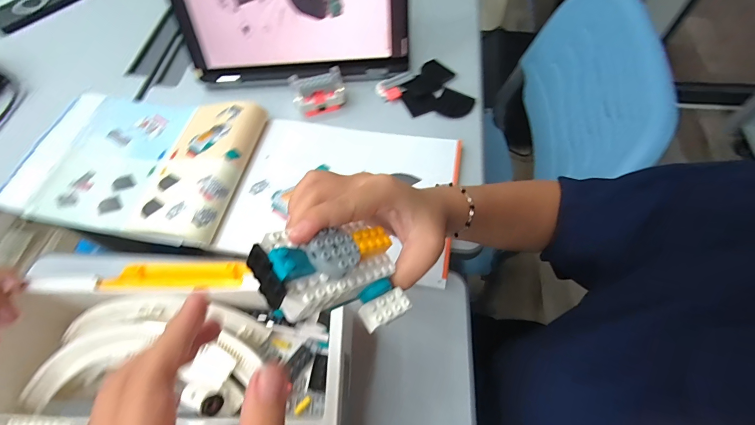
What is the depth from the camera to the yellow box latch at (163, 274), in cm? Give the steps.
Edges: (99, 280), (244, 278)
Real span across the line of sight ≈ 12.8 cm
Apparent span = √((244 − 99)² + (280 − 278)²) = 145 px
Focal length ≈ 350 px
Depth = focal length × real span ÷ apparent span = 350 × 12.8 ÷ 145 = 30.9 cm
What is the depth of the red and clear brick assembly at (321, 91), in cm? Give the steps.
Edges: (293, 100), (345, 88)
Real span across the line of sight ≈ 7.2 cm
Apparent span = √((345 − 293)² + (100 − 88)²) = 53 px
Depth = focal length × real span ÷ apparent span = 350 × 7.2 ÷ 53 = 47.5 cm
